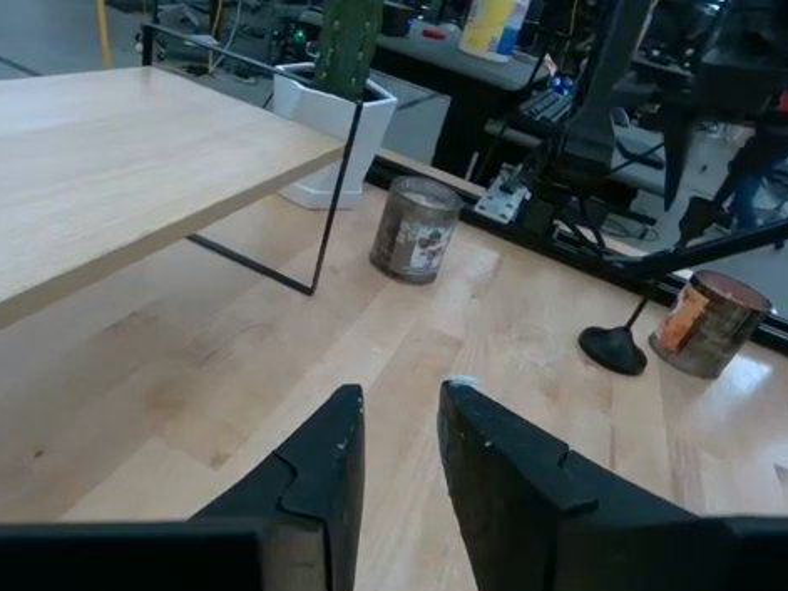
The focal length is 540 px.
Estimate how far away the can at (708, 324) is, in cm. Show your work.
Physical size ≈ 10.5 cm
Opposite edges: (678, 368), (739, 282)
Apparent size = √((739 − 678)² + (368 − 282)²) = 105 px
Depth = focal length × physical size / apparent size = 540 × 10.5 / 105 = 54.0 cm
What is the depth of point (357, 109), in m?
0.405
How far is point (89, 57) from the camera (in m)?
3.789
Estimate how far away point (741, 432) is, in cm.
49.3
